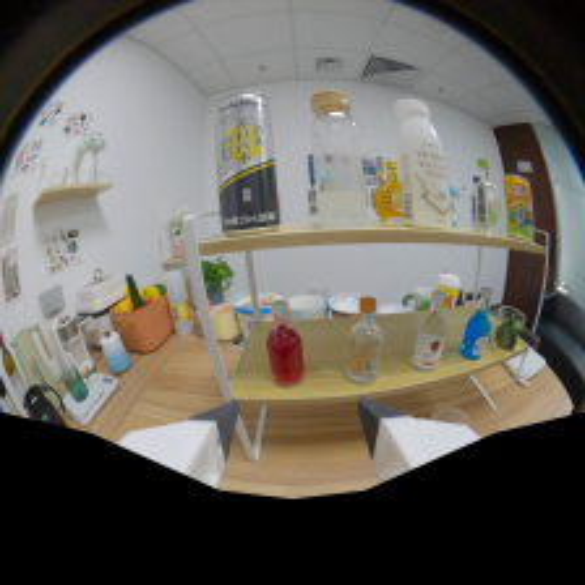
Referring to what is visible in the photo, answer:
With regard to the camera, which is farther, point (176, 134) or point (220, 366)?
point (176, 134)

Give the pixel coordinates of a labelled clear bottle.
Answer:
(429, 338)

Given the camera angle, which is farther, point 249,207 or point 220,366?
point 220,366

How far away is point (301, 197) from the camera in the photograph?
183.9 cm

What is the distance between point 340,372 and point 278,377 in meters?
0.078

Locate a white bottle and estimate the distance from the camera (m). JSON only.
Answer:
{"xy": [421, 160], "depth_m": 0.160}

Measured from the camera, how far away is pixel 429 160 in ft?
0.511

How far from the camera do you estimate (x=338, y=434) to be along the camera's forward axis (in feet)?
1.086

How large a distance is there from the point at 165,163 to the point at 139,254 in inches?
26.82

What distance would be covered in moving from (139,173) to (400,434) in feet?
4.725

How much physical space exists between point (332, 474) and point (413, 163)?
40.5 centimetres

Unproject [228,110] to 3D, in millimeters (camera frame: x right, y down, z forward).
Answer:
(-57, -164, 147)

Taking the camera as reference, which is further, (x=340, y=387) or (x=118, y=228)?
(x=118, y=228)

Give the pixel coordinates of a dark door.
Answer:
[534, 184]

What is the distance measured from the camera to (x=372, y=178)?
175.5 cm

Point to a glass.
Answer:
(507, 327)

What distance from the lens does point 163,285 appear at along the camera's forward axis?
0.694m

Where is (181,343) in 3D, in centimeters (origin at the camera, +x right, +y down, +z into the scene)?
(-35.6, 15.8, 66.0)

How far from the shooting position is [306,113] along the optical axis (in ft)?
5.152

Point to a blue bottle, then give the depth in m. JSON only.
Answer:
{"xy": [476, 332], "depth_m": 0.221}

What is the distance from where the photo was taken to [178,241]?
1.283 metres

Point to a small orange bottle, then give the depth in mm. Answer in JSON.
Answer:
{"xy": [387, 191], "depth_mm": 276}

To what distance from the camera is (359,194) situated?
0.180 meters
